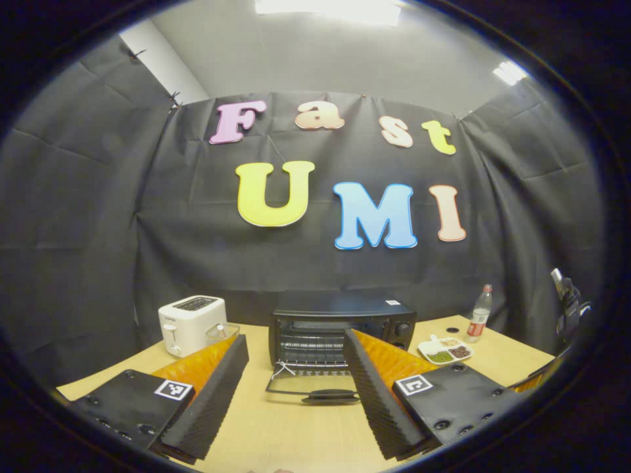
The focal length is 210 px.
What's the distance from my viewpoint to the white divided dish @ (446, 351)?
That's 49.6 centimetres.

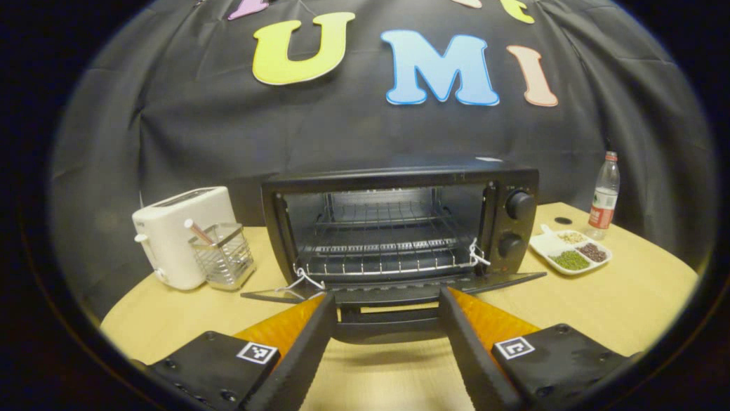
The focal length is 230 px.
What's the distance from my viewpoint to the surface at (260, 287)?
That's 37.0 centimetres.

